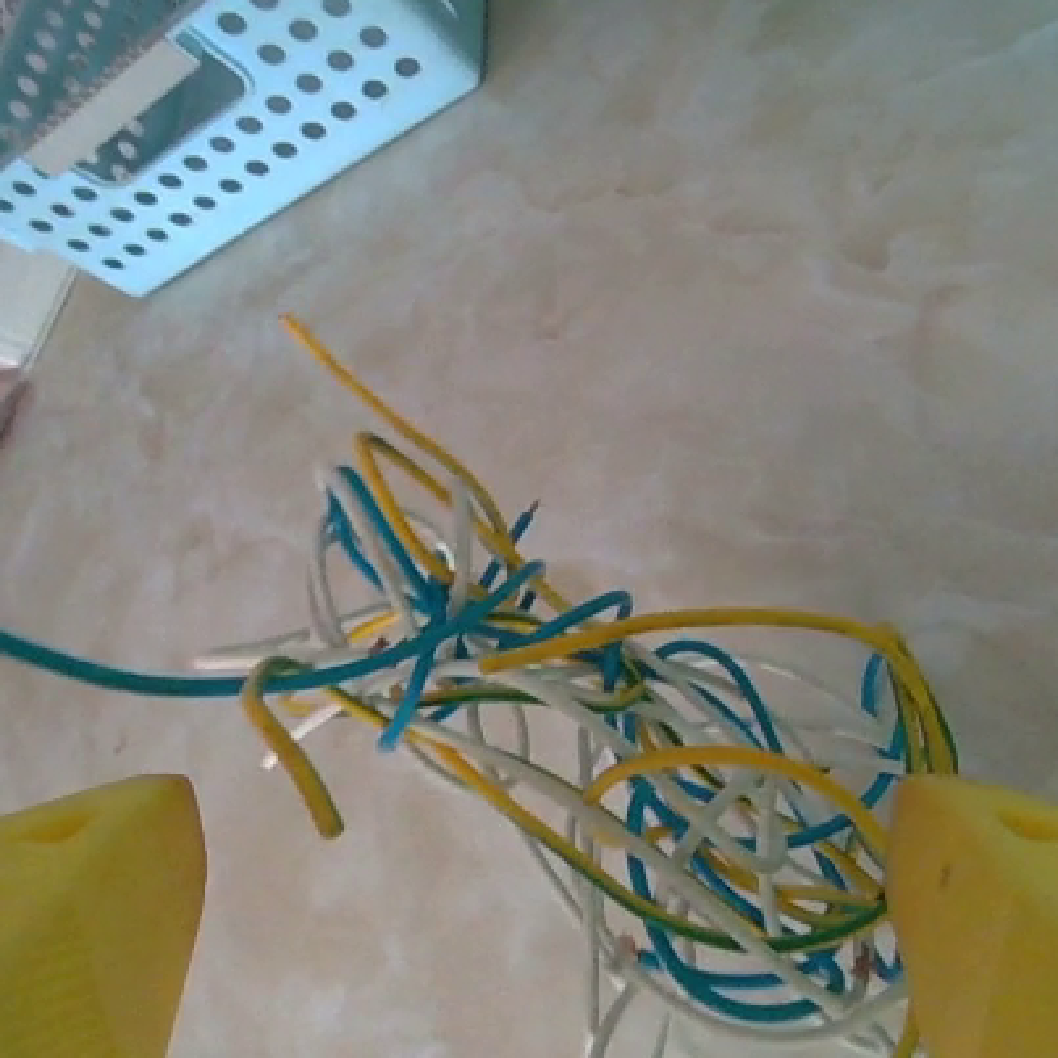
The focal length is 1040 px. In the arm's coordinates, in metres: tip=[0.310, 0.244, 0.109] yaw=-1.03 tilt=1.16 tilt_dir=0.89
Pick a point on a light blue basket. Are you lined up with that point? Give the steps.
Light blue basket: pixel (253, 6)
Spot straight below the gripper: (856, 921)
Error right in the picture ≈ -0.118 m
Error up in the picture ≈ 0.252 m
Picture right, in the arm's axes = (cos(yaw), sin(yaw)) = (cos(-1.03), sin(-1.03)) = (0.515, -0.857)
Picture up, in the arm's axes = (-sin(yaw), cos(yaw)) = (0.857, 0.515)
Move = error right * picture right + error up * picture up = -0.118 * (0.515, -0.857) + 0.252 * (0.857, 0.515) = (0.155, 0.231) m
Goal = tip + move = (0.310, 0.244) + (0.155, 0.231) = (0.465, 0.475) m
Length of the move = sqrt(0.155^2 + 0.231^2) = 0.278 m
Lined up (within 0.02 m)? 0.278 >= 0.02, so no
